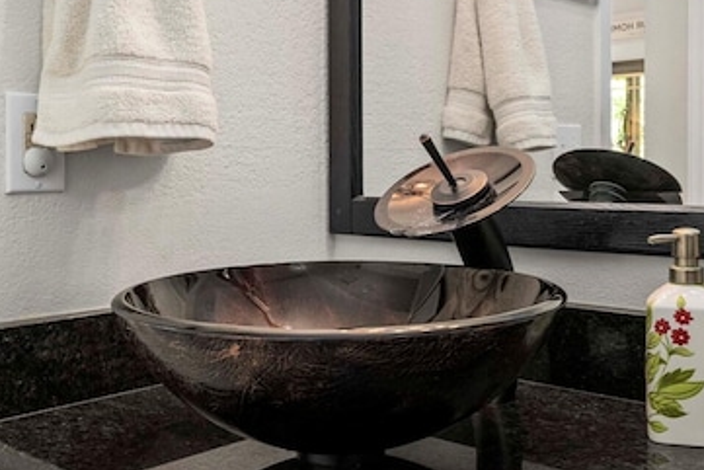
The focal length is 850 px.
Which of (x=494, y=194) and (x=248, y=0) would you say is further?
(x=248, y=0)

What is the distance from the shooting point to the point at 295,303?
1.06m

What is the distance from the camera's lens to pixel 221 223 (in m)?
1.22

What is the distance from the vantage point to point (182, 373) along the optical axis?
2.36 feet

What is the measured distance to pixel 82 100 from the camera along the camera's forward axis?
0.95 metres

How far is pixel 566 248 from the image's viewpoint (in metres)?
1.06

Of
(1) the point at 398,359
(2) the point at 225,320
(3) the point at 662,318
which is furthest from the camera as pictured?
(2) the point at 225,320

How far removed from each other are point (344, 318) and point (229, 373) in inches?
14.6

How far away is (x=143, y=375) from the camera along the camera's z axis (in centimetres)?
113

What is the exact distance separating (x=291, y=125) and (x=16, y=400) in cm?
55

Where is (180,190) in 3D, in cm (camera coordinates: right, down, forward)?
(-23, -6, 118)

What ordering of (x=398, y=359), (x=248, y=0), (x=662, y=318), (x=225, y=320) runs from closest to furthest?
(x=398, y=359), (x=662, y=318), (x=225, y=320), (x=248, y=0)

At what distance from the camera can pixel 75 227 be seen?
3.52 ft

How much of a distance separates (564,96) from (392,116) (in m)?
0.28

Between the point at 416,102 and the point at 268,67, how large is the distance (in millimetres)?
226

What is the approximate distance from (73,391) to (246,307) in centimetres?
24

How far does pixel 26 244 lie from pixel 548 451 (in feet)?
2.12

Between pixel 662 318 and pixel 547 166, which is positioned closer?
pixel 662 318

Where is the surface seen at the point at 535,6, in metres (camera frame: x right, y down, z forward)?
(0.25, -0.31, 1.15)

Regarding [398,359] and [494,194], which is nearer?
[398,359]

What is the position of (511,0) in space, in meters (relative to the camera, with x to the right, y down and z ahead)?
(0.22, -0.33, 1.18)

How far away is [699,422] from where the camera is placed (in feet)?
2.70

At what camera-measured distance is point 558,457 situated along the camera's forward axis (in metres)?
0.82
